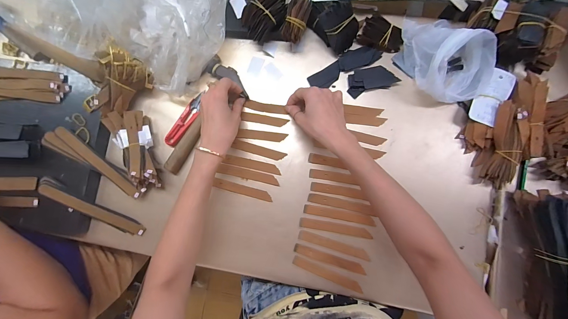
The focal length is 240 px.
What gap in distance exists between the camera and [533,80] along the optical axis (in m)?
0.41

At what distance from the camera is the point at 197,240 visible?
0.38 m

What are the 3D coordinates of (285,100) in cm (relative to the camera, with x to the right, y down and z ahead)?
(0.2, -11.0, 45.4)

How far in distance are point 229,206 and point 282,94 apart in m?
0.23

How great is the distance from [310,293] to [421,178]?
11.13 inches

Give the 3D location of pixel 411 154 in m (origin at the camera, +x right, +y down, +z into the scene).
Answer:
(0.229, -0.008, 0.441)

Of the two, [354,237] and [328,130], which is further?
[354,237]

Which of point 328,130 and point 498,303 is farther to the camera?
point 498,303

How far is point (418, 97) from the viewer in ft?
1.47

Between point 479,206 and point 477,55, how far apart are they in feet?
0.85

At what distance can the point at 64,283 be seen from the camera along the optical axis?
40.7 cm

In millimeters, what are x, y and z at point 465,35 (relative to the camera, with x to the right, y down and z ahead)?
(282, -192, 380)

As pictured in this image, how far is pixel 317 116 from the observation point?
1.213 ft

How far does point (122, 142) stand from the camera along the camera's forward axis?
42.1 cm

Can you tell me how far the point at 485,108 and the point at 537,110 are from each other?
0.07 meters

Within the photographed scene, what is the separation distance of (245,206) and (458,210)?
0.38 metres

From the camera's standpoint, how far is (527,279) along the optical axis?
40.1 centimetres

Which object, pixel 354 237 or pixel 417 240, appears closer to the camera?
pixel 417 240

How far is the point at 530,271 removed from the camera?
397 mm

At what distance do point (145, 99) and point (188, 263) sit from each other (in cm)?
31.6

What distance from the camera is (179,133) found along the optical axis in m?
0.46
